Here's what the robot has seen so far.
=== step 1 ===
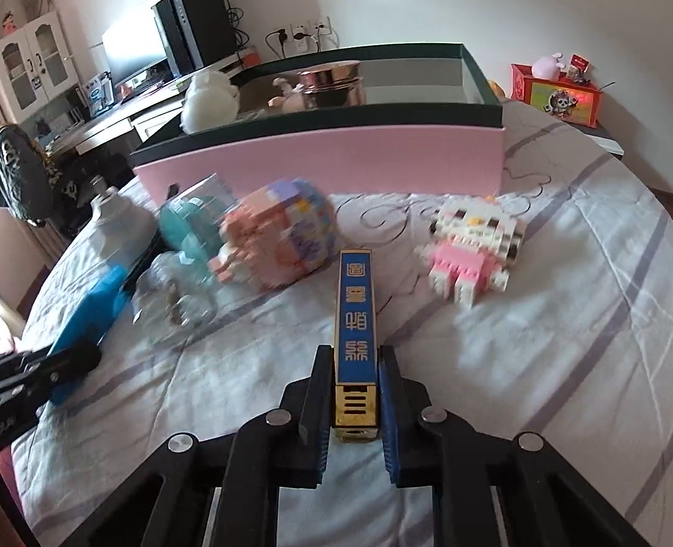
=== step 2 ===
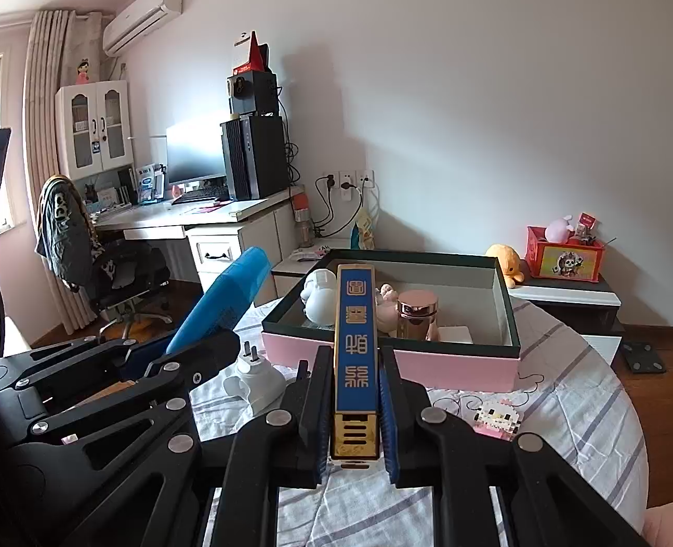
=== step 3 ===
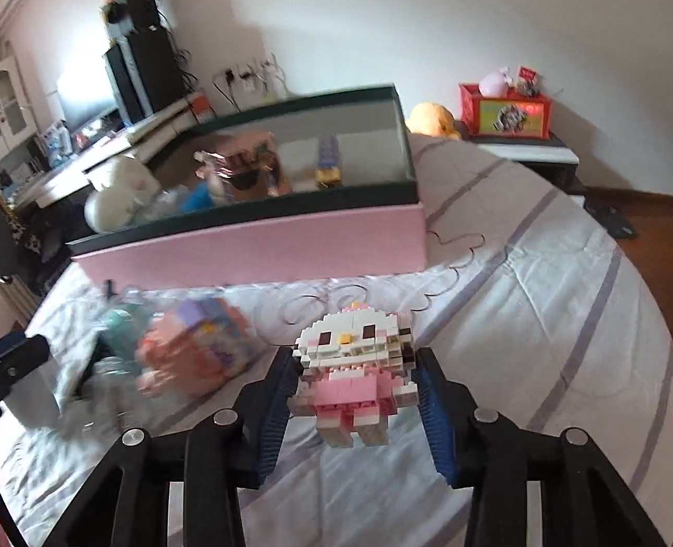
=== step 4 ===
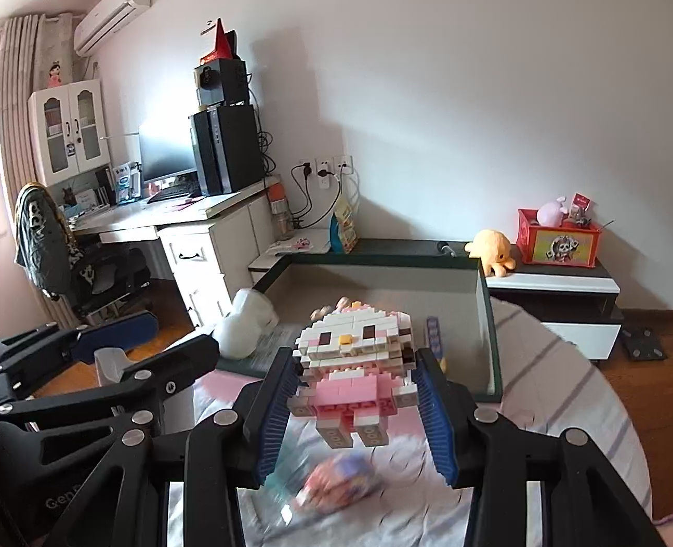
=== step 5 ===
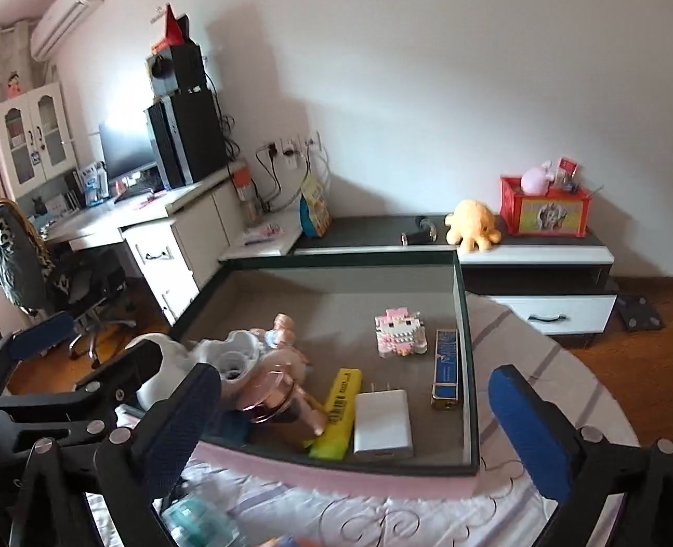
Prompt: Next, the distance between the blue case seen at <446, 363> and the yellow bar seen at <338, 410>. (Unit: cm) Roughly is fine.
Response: about 9cm

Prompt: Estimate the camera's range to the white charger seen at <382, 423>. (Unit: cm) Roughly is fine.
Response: about 20cm

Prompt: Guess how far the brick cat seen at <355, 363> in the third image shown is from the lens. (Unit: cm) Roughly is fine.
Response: about 11cm

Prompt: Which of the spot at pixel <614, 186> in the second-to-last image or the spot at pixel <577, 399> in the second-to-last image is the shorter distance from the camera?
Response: the spot at pixel <577, 399> in the second-to-last image

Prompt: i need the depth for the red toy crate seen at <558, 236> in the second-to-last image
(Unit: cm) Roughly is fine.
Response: about 97cm

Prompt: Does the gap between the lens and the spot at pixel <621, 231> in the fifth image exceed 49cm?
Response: yes

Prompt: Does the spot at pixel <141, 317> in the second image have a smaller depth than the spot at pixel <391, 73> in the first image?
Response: no

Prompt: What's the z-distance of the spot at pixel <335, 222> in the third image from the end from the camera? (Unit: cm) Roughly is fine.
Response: about 16cm

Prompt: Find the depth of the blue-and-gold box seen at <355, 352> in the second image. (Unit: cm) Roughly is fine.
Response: about 11cm

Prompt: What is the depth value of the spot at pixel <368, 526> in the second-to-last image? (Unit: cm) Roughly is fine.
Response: about 17cm

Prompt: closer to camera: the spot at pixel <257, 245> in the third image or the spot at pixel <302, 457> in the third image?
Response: the spot at pixel <302, 457> in the third image

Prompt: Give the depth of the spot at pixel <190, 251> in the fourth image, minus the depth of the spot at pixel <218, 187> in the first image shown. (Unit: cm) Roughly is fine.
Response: 98cm

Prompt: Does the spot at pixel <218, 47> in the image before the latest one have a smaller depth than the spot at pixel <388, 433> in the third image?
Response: no

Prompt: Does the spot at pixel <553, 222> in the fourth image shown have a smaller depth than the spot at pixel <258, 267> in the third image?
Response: no

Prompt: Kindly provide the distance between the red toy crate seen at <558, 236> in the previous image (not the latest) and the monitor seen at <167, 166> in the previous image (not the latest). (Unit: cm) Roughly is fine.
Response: about 184cm

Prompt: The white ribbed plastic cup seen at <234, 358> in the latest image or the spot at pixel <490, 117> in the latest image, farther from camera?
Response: the spot at pixel <490, 117> in the latest image

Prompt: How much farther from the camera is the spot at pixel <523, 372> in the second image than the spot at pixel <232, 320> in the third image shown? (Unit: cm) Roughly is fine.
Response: 16cm

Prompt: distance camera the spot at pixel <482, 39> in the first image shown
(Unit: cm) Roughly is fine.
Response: about 88cm

